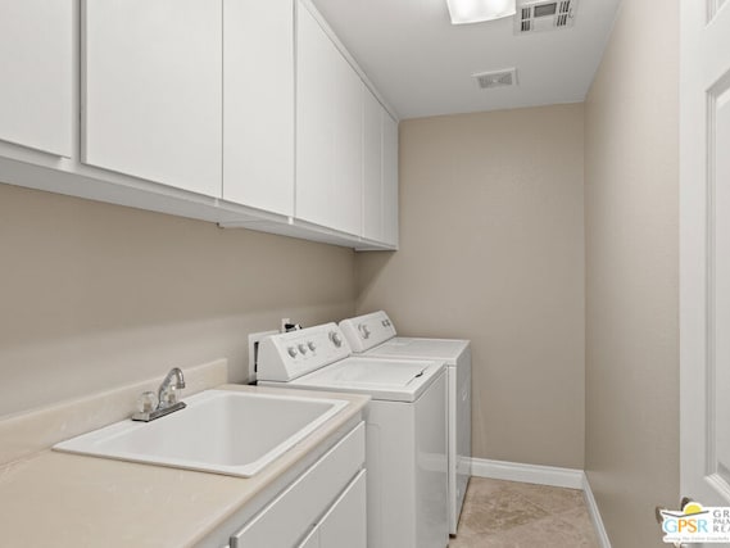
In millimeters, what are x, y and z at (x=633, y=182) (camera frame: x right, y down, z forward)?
(978, -332, 1620)

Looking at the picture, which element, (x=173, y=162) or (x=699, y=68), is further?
(x=173, y=162)

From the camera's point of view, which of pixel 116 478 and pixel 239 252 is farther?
pixel 239 252

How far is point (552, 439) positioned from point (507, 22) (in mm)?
2421

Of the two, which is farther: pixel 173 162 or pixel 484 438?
pixel 484 438

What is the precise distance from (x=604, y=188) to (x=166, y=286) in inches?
78.9

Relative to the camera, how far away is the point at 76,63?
0.85 metres

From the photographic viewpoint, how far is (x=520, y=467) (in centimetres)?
291

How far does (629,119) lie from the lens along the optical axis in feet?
5.51

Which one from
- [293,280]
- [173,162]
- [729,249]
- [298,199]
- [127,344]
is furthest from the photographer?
[293,280]

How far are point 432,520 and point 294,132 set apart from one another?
5.57 feet

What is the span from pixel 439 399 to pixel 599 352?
896 mm

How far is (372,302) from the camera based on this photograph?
10.6 feet

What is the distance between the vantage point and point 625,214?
5.69 feet

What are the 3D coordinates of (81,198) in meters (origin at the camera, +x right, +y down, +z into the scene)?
(-0.78, -0.21, 1.23)

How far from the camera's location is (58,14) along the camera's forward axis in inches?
31.8

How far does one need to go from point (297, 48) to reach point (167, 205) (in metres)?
0.80

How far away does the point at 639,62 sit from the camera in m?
1.54

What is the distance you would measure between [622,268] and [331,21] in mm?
1614

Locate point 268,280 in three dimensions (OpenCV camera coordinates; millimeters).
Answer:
(-459, 31, 2134)

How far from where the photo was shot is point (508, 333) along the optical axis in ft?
9.70

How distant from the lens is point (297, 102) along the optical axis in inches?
65.5

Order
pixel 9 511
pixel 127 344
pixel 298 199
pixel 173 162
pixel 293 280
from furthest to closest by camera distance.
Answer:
pixel 293 280
pixel 298 199
pixel 127 344
pixel 173 162
pixel 9 511
